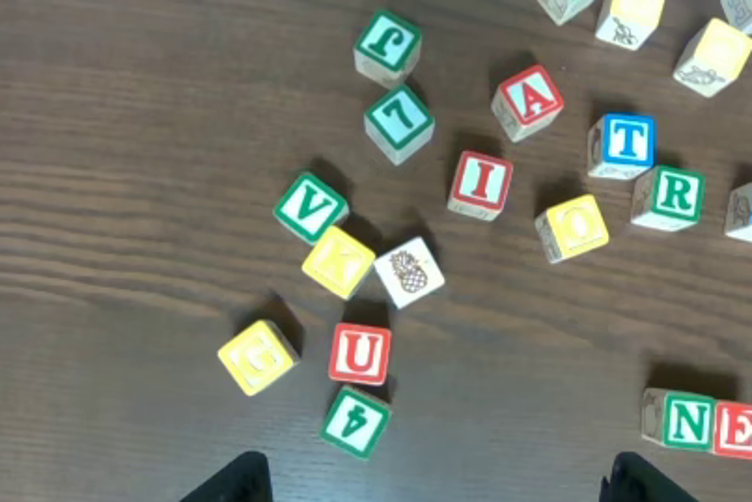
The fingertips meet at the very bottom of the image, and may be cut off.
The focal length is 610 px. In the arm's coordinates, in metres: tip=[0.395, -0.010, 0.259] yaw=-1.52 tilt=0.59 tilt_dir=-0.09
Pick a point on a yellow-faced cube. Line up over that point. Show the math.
Yellow-faced cube: at (340, 260)
Spot straight below the gripper: (388, 386)
Error right in the picture ~ -0.028 m
Error up in the picture ~ 0.069 m
Picture right, in the arm's axes = (cos(yaw), sin(yaw)) = (cos(-1.52), sin(-1.52)) = (0.051, -0.999)
Picture up, in the arm's axes = (-sin(yaw), cos(yaw)) = (0.999, 0.051)
Move = error right * picture right + error up * picture up = -0.028 * (0.051, -0.999) + 0.069 * (0.999, 0.051) = (0.068, 0.031) m
Goal = tip + move = (0.395, -0.010) + (0.068, 0.031) = (0.463, 0.021) m
Length of the move = sqrt(0.068**2 + 0.031**2) = 0.075 m
Lined up before the move (within 0.02 m)? 0.075 >= 0.02, so no
